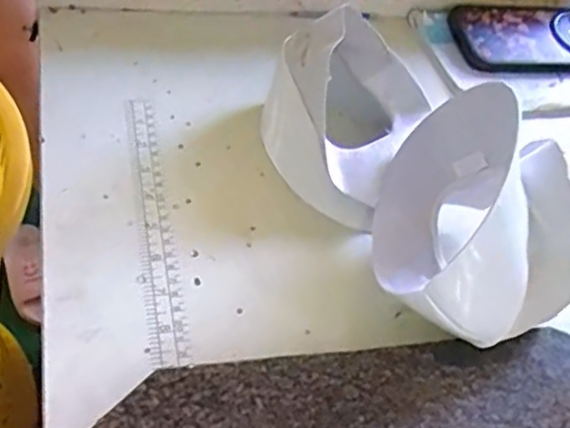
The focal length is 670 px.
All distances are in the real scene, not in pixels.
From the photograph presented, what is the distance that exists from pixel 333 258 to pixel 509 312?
0.12 meters

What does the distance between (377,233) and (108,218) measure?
0.570ft

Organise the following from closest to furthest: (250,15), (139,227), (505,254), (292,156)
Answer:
(505,254), (139,227), (292,156), (250,15)

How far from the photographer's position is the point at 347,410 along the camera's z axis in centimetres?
34.3

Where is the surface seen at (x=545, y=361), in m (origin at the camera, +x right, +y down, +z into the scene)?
(0.149, 0.085, 0.387)

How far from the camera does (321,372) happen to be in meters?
0.35

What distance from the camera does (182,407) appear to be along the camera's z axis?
0.33 m

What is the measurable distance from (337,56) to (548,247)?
0.706 feet

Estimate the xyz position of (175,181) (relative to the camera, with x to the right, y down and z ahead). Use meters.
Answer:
(-0.074, -0.022, 0.456)

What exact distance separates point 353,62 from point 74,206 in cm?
22.8

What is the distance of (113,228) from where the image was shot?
418 millimetres

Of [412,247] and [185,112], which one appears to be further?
[185,112]

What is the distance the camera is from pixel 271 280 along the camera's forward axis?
41.3 cm

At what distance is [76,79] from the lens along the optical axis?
51.1 cm

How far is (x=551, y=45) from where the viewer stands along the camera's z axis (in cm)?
64.7

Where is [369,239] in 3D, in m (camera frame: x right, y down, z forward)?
(0.056, 0.017, 0.444)

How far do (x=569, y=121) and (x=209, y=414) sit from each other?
16.81 inches

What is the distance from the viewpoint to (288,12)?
2.075 ft

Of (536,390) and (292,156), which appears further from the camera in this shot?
(292,156)

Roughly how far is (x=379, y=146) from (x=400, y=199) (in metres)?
0.05

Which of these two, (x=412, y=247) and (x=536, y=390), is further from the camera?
(x=412, y=247)

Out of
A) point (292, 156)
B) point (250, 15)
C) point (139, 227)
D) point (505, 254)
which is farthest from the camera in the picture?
point (250, 15)

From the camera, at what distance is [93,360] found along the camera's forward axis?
1.161 feet
